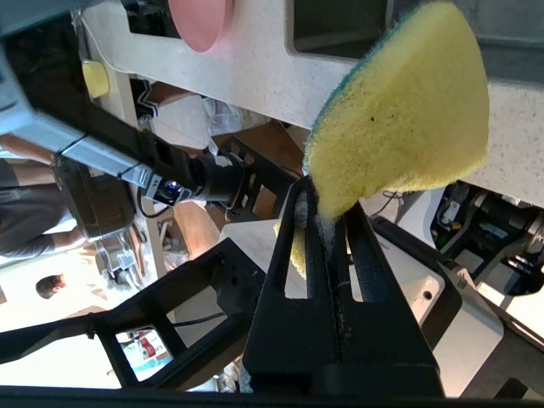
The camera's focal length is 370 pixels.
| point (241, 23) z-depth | 57.9 centimeters. |
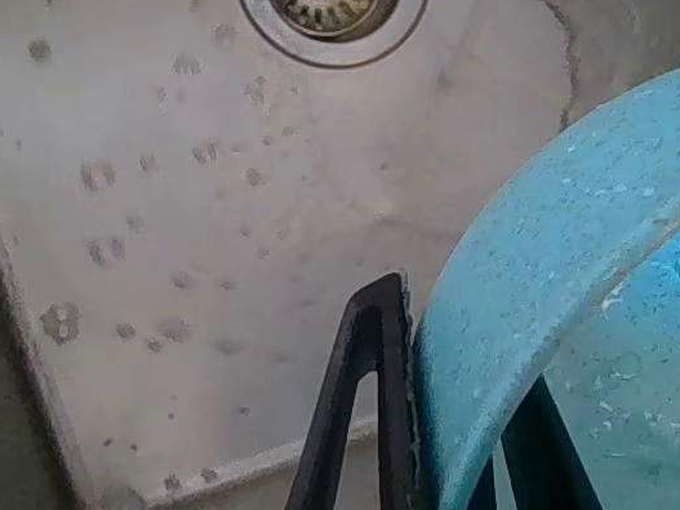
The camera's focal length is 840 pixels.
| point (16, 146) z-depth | 49.9 centimeters. |
